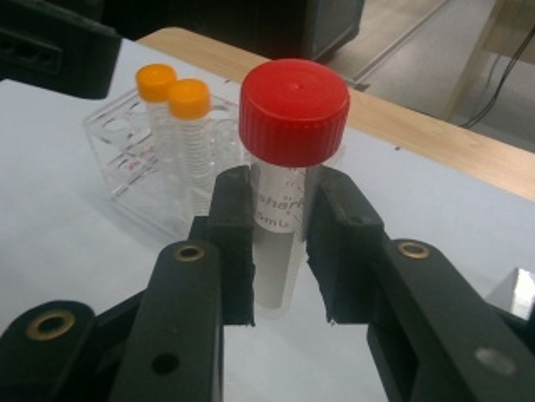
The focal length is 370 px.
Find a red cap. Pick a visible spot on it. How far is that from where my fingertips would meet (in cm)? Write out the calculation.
Where the fingertips would meet: pixel (282, 222), depth ≈ 11.2 cm
Red cap: pixel (295, 103), depth ≈ 6.3 cm
Forward = object depth - fingertip depth = 6.3 - 11.2 = -4.9 cm
Right of the fingertips ≈ -0.2 cm
Down from the fingertips ≈ -2.3 cm
Straight-line distance = √(forward² + right² + down²) = √((-4.9)² + (-0.2)² + (-2.3)²) = 5.4 cm
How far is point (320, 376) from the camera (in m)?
0.204
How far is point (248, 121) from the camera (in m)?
0.067
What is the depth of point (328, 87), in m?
0.065
